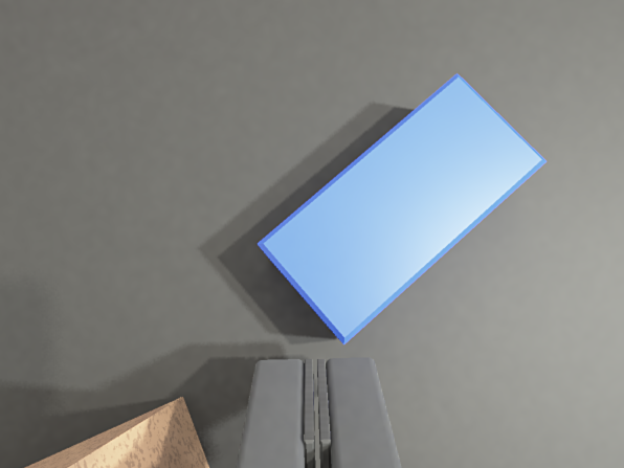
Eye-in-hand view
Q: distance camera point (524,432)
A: Estimated at 152 mm.
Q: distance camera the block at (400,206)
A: Estimated at 135 mm.
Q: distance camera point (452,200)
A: Estimated at 135 mm.
